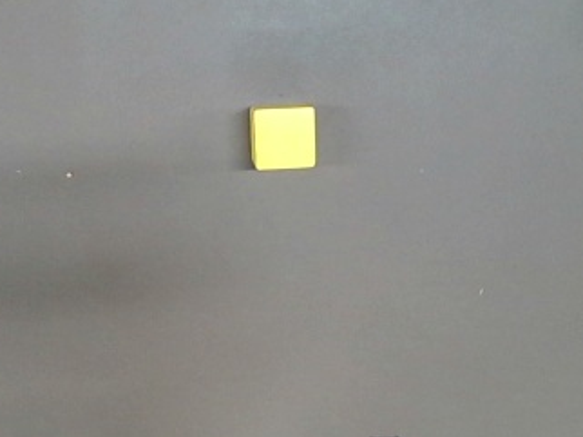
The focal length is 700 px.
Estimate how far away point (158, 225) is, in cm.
63.6
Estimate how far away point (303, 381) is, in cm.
66.6
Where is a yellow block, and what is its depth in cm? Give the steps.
Pixel: (285, 138)
Opposite edges: (248, 138), (317, 138)
Size in the image = 317 - 248 = 69 px
Physical size ≈ 5.6 cm
Depth = focal length × physical size / size in the image = 700 × 5.6 / 69 = 56.8 cm
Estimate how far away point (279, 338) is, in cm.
65.8
